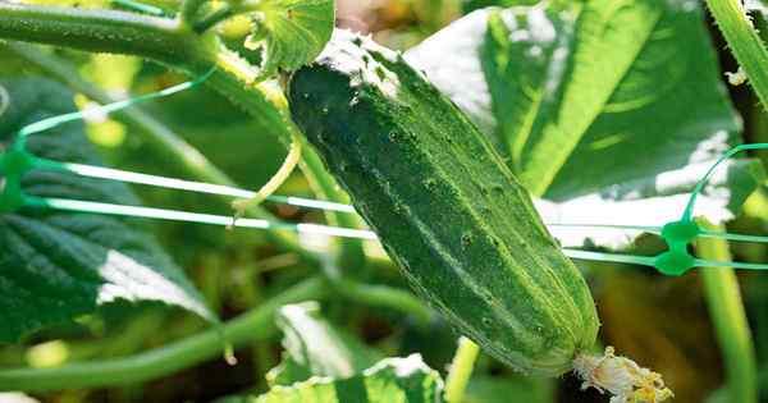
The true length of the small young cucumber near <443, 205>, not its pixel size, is 10.5 centimetres.
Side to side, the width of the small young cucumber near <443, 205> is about 3.8 centimetres.
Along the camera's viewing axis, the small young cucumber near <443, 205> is 46.3 centimetres out.
